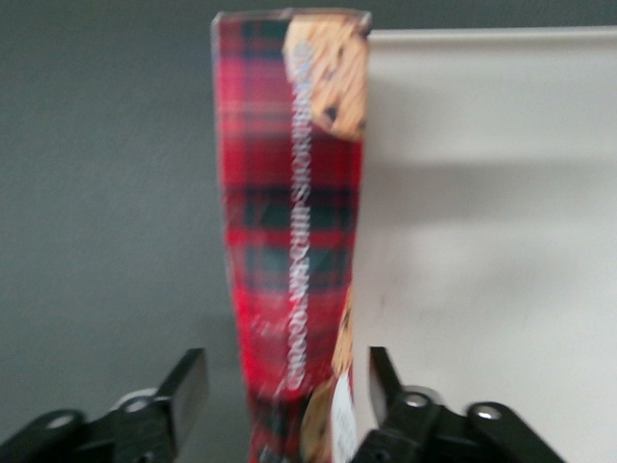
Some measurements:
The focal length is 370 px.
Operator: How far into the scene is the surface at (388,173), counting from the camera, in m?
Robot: Around 0.16 metres.
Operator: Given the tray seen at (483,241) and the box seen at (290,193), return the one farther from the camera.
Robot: The tray.
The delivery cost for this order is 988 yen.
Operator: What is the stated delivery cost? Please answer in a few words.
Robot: 988 yen
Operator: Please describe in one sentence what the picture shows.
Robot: A red tartan package with pictures of cookies stands between two gripper fingers, with a dark grey surface and a pale, tray-like object behind it.
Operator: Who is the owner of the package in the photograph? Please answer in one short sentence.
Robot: The owner cannot be determined from the photograph.
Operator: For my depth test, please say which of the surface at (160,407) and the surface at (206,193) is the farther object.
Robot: The surface at (206,193).
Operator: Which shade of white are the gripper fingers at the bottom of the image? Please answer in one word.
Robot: Black
